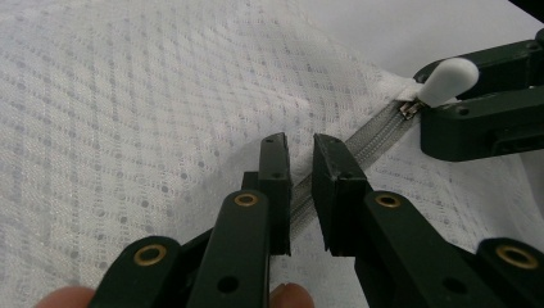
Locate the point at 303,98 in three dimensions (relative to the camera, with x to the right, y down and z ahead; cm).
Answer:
(1.6, -2.7, 13.4)

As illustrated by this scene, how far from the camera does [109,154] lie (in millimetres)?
112

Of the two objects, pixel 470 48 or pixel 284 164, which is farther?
pixel 470 48

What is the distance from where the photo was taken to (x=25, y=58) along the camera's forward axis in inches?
4.76

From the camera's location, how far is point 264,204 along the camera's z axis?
6.9 centimetres

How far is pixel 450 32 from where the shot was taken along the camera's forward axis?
0.21 m

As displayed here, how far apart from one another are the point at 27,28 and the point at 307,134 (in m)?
0.14

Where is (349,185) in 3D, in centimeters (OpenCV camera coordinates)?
(2.1, 0.9, 7.4)

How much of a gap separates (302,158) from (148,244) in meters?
0.07

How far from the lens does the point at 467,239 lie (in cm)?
13.1

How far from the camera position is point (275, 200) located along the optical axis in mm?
77

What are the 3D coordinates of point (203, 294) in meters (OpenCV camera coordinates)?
(-0.011, 0.023, 0.046)

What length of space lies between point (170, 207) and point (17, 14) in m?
0.12

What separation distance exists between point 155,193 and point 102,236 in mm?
23

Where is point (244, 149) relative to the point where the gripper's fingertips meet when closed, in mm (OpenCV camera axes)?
(-21, -8, 1)

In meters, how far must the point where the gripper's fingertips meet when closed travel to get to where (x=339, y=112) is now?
0.04

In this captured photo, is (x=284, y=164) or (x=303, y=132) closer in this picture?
(x=284, y=164)

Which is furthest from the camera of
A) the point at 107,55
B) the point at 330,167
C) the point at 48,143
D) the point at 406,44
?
the point at 406,44

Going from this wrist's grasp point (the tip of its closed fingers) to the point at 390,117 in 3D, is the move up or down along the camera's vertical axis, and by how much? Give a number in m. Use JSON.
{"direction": "up", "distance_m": 0.024}

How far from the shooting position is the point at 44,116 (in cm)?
11.2

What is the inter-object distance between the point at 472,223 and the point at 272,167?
11.7cm

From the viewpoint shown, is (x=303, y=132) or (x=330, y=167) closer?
(x=330, y=167)

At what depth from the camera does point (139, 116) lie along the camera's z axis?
123 mm

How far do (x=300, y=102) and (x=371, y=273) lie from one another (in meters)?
0.09

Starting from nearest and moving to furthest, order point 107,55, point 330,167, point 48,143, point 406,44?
point 330,167, point 48,143, point 107,55, point 406,44

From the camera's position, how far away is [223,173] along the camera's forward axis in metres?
0.11

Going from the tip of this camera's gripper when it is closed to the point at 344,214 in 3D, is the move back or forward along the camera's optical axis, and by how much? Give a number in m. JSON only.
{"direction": "back", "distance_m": 0.037}
